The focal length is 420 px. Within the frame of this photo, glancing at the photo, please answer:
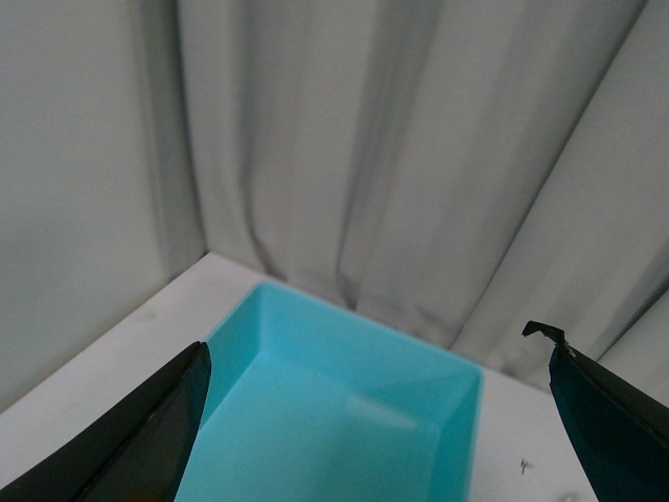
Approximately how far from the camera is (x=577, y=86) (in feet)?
1.041

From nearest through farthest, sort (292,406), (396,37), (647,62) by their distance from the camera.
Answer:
(647,62)
(396,37)
(292,406)

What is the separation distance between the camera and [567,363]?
0.303ft

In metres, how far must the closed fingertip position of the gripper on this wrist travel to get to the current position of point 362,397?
0.382

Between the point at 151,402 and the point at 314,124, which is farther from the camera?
the point at 314,124

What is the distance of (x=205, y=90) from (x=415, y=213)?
249 mm

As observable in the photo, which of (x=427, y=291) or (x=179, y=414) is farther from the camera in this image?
(x=427, y=291)

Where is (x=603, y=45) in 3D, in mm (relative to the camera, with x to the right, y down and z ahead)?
(193, -151, 295)

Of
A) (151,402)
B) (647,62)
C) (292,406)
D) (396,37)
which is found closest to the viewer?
(151,402)

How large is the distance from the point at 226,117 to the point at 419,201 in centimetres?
21.6

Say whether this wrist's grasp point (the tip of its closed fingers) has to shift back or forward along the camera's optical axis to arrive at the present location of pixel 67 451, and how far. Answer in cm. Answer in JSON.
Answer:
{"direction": "back", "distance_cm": 3.7}

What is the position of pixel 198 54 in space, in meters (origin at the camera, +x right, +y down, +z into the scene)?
(-0.133, -0.198, 0.405)

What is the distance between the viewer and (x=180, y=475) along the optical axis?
0.086 meters

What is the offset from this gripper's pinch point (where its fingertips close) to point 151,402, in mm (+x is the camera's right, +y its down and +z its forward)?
(-42, 5, -26)

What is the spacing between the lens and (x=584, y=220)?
0.357 m

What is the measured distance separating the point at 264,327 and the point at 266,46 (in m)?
0.286

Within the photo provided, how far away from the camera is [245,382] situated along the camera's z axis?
455mm

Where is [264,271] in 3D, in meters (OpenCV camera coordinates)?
(-0.099, 0.020, 0.598)

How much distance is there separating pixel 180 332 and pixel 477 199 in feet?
1.210

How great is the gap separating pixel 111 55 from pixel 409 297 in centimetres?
38.5

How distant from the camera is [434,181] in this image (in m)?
0.394

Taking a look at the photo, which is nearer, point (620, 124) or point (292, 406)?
point (620, 124)

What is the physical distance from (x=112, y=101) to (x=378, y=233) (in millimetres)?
288

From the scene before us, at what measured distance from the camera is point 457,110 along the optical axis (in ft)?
1.144

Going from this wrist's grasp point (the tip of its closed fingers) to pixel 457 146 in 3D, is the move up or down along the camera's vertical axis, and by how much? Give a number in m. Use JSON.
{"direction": "up", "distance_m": 0.119}

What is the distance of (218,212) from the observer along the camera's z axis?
0.548 m

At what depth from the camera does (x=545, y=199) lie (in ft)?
1.181
